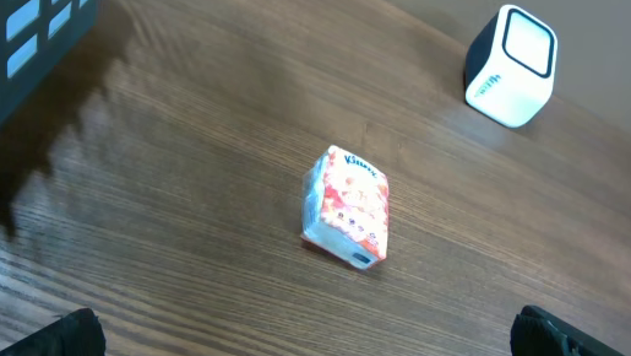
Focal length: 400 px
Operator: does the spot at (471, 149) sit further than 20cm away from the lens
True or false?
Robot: true
